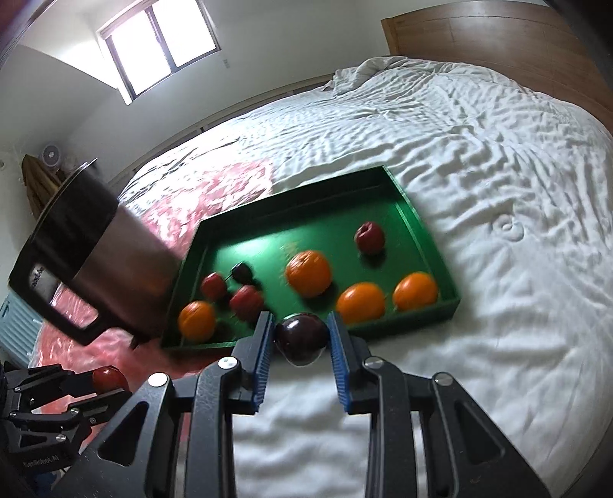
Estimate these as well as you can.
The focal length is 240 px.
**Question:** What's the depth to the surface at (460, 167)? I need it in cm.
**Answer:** Depth: 27.7 cm.

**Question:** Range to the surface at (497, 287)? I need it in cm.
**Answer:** Roughly 15.8 cm from the viewpoint.

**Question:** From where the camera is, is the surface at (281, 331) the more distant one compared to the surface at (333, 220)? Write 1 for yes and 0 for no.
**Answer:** 0

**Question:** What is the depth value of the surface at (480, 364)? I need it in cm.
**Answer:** That's 12.2 cm.

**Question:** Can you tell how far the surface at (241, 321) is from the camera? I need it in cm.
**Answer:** That's 23.6 cm.

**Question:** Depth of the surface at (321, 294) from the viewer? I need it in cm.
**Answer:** Around 23.5 cm.

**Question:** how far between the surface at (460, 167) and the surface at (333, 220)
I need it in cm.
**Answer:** Around 21.9 cm.

